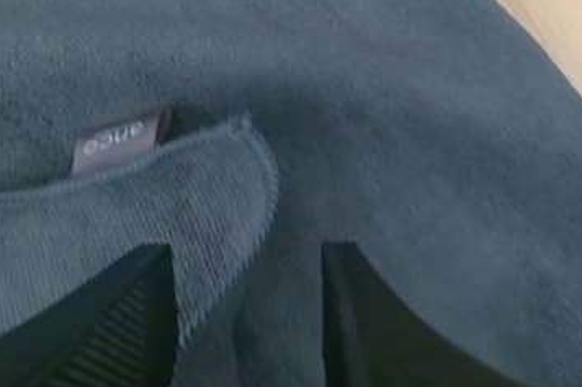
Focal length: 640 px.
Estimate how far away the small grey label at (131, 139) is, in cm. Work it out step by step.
Real size ≈ 3.4 cm
Edge pixels: (74, 159), (167, 128)
Size in pixels = √((167 − 74)² + (159 − 128)²) = 98 px
Depth = focal length × real size / size in pixels = 640 × 3.4 / 98 = 22.2 cm
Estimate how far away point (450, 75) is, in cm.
22.2
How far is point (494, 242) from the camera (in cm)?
21.0
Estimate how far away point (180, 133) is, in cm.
21.9
